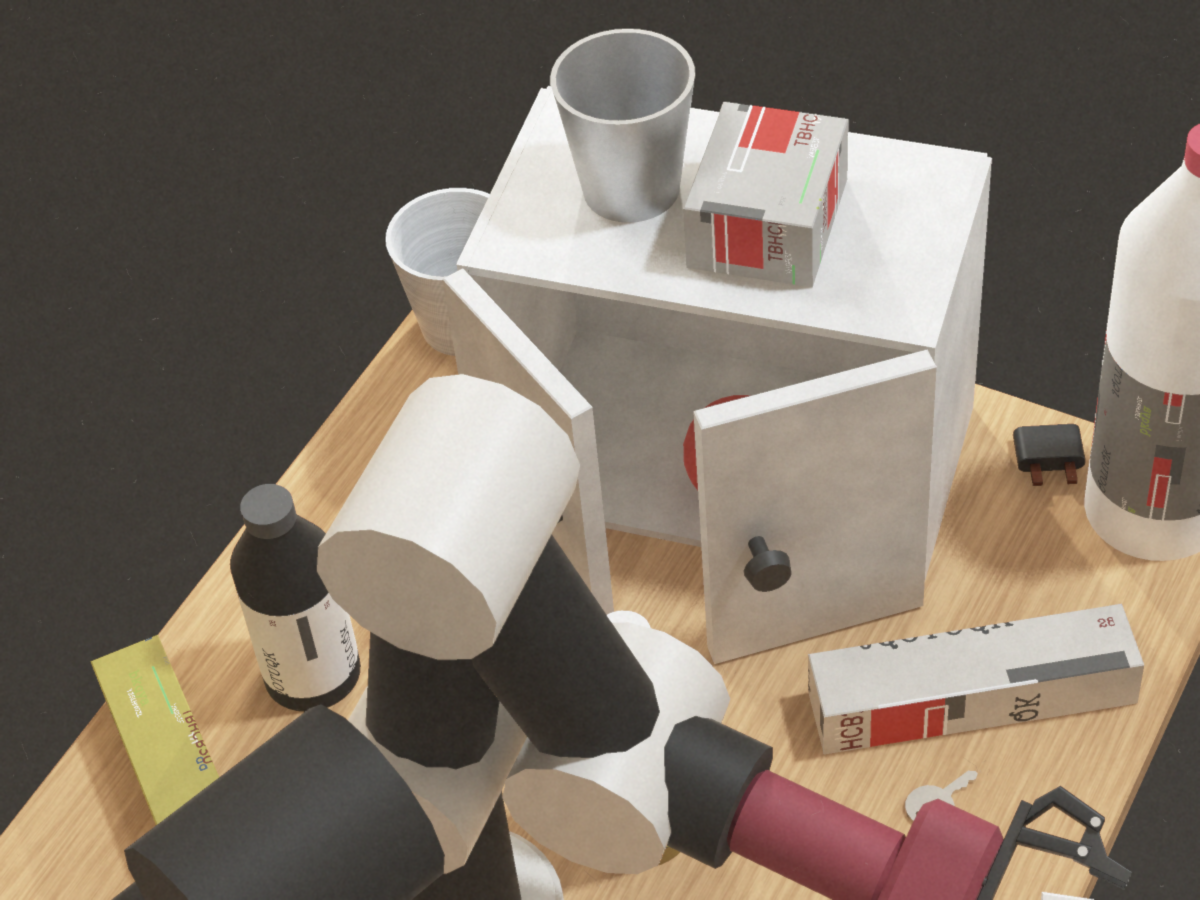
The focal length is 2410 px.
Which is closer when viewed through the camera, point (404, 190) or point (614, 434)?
point (614, 434)

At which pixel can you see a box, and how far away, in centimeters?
[766, 194], 135.0 centimeters

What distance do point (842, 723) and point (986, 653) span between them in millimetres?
96

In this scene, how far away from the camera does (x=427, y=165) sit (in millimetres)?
3108

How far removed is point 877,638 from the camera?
1.477 metres

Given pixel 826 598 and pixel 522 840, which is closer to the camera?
pixel 522 840

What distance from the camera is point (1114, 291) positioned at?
138.1 centimetres

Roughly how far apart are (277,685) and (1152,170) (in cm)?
185.6

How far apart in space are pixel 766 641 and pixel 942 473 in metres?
0.151

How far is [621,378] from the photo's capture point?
1.623m

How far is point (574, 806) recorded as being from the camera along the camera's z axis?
3.802 feet

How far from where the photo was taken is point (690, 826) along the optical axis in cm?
115.2

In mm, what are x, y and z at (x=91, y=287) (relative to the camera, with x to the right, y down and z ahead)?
(-635, -203, 3004)

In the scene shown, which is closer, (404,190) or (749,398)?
(749,398)

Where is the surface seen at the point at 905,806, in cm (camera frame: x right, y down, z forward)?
(17.7, 20.6, 139.3)

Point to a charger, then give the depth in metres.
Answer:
[1049, 450], 1.547 metres

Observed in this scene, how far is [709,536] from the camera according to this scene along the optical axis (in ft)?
4.512

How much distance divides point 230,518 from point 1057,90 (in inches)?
47.70

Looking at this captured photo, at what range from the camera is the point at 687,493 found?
1.554m
